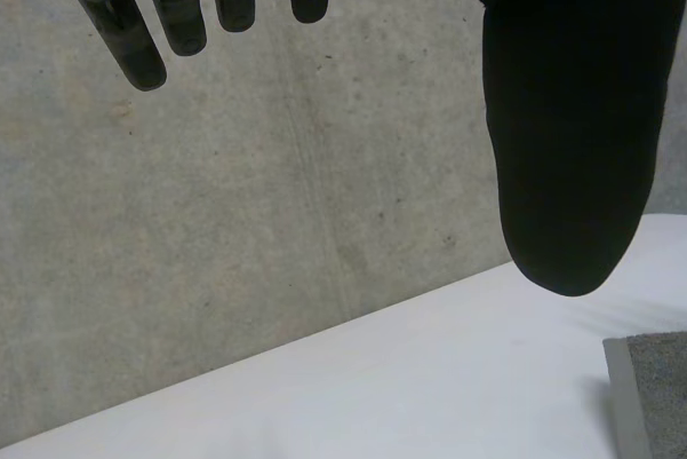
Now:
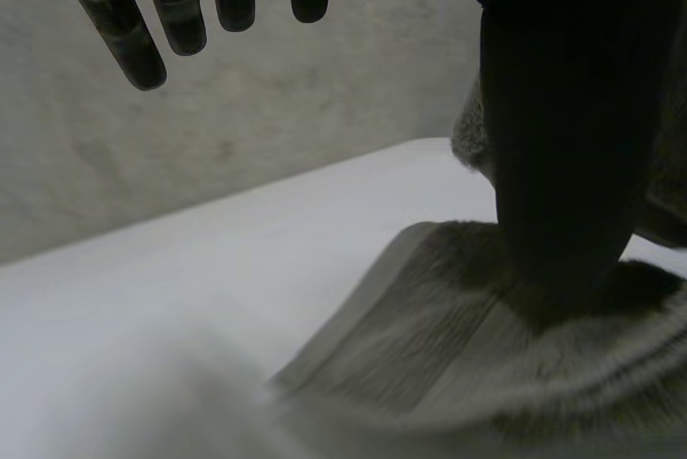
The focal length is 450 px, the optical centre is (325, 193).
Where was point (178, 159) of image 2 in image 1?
[411, 253]
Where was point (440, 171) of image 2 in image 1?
[676, 266]
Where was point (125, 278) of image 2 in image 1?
[395, 368]
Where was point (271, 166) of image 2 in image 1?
[489, 253]
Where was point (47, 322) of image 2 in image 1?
[351, 402]
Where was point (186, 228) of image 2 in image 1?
[427, 318]
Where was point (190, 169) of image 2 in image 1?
[420, 261]
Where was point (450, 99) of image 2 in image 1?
[675, 168]
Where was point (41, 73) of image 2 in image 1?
[316, 197]
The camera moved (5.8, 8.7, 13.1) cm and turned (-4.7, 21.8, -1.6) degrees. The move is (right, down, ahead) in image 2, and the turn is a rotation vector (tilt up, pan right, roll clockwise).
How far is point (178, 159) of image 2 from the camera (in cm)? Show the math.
Same point in image 1: (411, 253)
Lens distortion: small
With the camera's turn undone = (411, 253) rotated by (4.7, -21.8, 1.6) degrees = (236, 215)
Parallax in x = 236 - 178 = 58 px
Pixels from centre = 236 - 325 = -89 px
Depth = (focal length * move right - pixels from centre * move ahead) / parallax = (450 * 5.8 - (-89) * 13.1) / 58 = (2610 - (-1165.9)) / 58 = 3775.9 / 58 = 65.1 cm
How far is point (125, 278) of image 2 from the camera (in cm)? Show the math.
Same point in image 1: (395, 368)
Lens distortion: small
With the camera's turn undone = (395, 368) rotated by (4.7, -21.8, 1.6) degrees = (217, 328)
Parallax in x = 217 - 125 = 92 px
Pixels from centre = 217 - 325 = -108 px
Depth = (focal length * move right - pixels from centre * move ahead) / parallax = (450 * 5.8 - (-108) * 13.1) / 92 = (2610 - (-1414.8)) / 92 = 4024.8 / 92 = 43.7 cm
